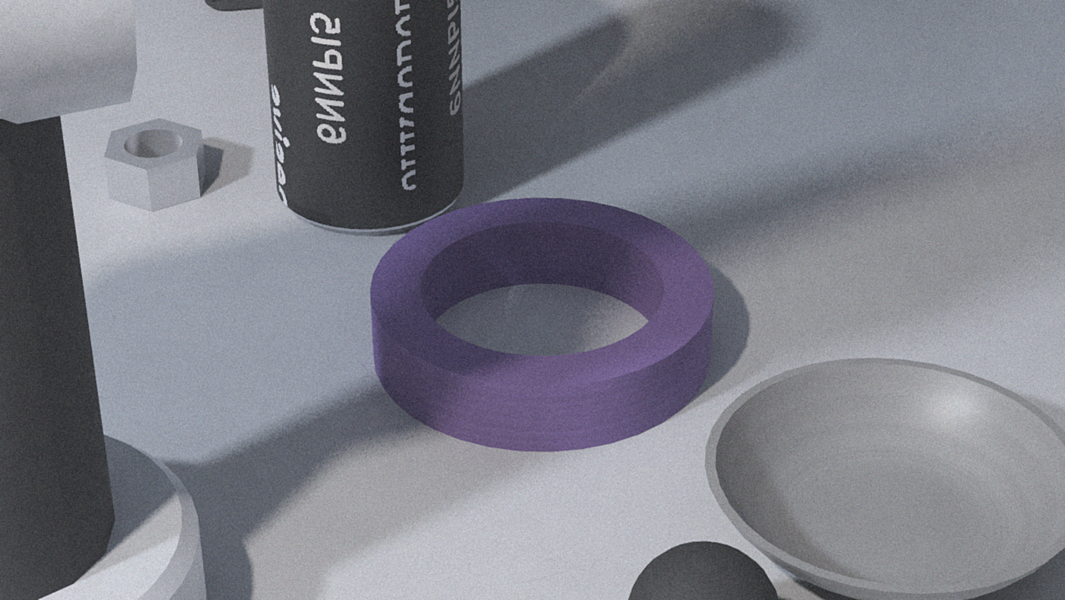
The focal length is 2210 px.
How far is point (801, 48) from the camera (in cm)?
87.3
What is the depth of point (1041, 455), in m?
0.626
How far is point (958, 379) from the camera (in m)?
0.648
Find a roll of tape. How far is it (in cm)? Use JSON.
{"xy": [542, 386], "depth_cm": 64.2}
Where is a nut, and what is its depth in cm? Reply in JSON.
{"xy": [155, 164], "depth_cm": 76.3}
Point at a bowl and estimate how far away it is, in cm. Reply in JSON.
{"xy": [891, 479], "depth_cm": 63.8}
